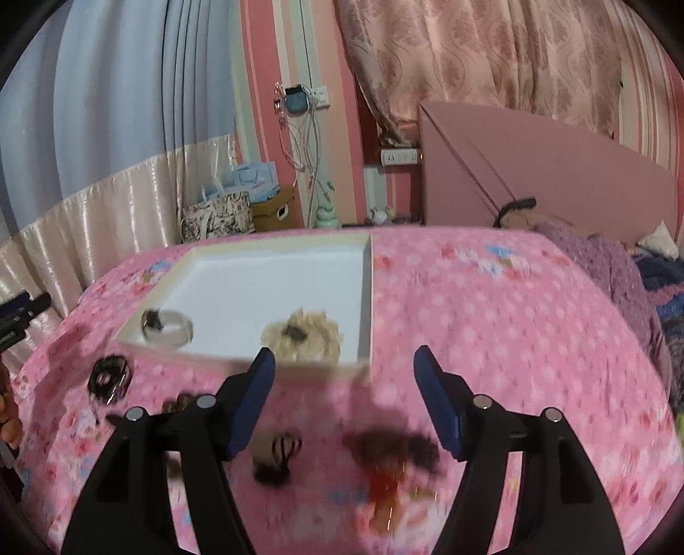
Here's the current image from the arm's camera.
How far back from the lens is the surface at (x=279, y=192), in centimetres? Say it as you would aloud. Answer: One hundred one centimetres
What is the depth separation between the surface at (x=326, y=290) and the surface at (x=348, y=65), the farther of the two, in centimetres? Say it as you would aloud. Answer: Forty-three centimetres
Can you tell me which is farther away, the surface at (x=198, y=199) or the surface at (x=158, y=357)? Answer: The surface at (x=198, y=199)
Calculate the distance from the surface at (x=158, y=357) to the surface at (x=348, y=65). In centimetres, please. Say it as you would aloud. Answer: One hundred nine centimetres
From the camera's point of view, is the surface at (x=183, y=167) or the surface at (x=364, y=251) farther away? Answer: The surface at (x=183, y=167)
